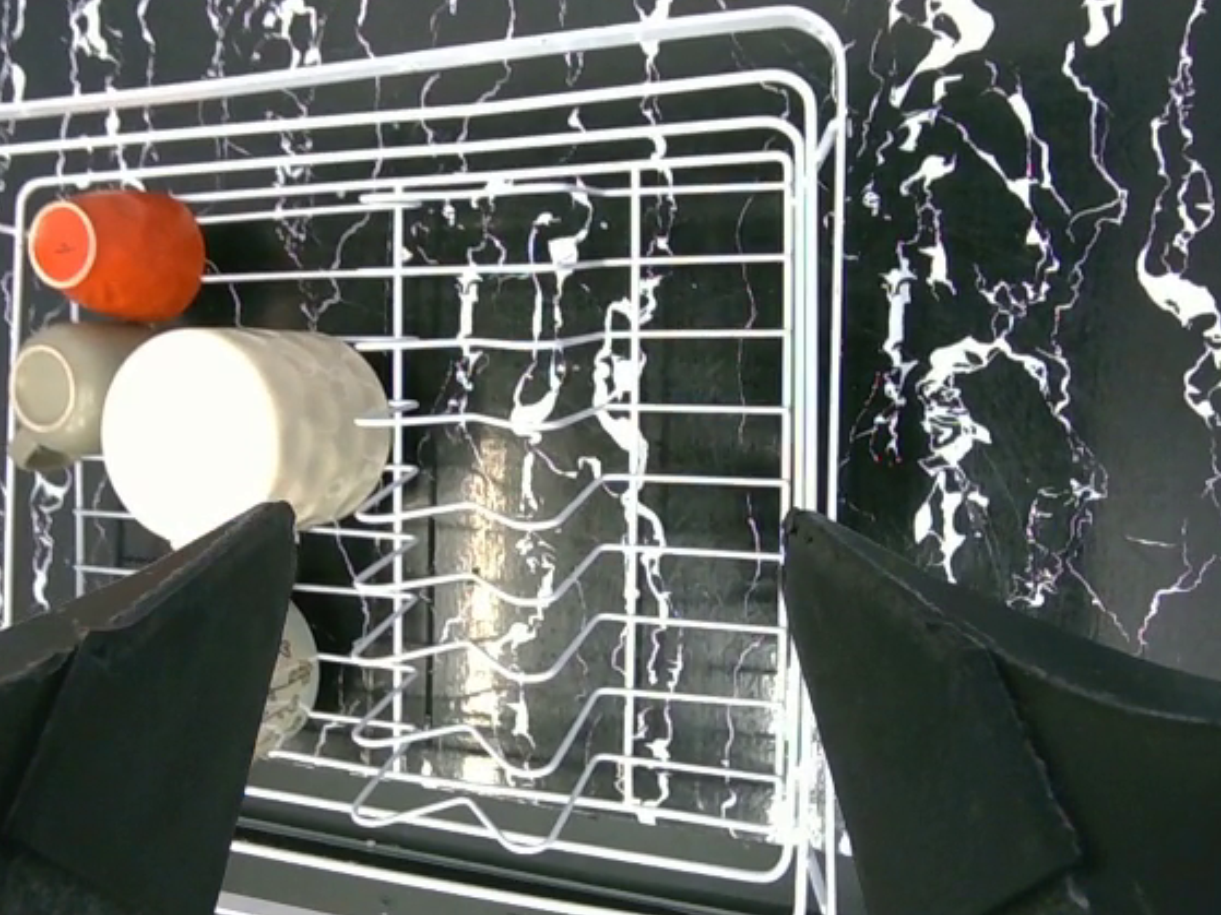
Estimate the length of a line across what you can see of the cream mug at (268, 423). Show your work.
Real size ≈ 11.4 cm
Edge pixels: (102, 449), (387, 405)
Size in the image = √((387 − 102)² + (449 − 405)²) = 288 px
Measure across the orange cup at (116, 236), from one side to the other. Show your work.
Real size ≈ 5.7 cm
Edge pixels: (116, 191), (116, 315)
Size in the image = 315 − 191 = 124 px
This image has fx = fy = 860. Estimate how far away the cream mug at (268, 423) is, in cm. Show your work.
Distance = focal length × real size ÷ size in the image = 860 × 11.4 ÷ 288 = 34.0 cm
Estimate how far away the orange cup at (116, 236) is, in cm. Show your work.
Distance = focal length × real size ÷ size in the image = 860 × 5.7 ÷ 124 = 39.5 cm
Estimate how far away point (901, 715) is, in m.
0.099
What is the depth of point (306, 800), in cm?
42.5
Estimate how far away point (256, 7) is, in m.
0.444
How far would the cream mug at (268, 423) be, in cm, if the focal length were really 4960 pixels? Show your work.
Distance = focal length × real size ÷ size in the image = 4960 × 11.4 ÷ 288 = 196.3 cm
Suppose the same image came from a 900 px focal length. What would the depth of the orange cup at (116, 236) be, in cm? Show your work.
Distance = focal length × real size ÷ size in the image = 900 × 5.7 ÷ 124 = 41.4 cm
